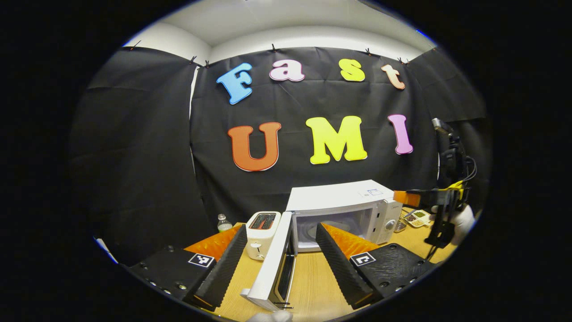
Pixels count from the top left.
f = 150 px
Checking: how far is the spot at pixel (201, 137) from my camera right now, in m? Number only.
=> 0.741
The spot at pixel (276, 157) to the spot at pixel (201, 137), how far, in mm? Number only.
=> 475
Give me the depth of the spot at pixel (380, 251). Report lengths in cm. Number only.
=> 6.3
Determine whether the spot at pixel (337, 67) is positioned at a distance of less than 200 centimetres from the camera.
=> yep
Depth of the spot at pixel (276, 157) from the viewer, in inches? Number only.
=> 30.3
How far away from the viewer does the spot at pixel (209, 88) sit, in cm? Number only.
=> 75.9
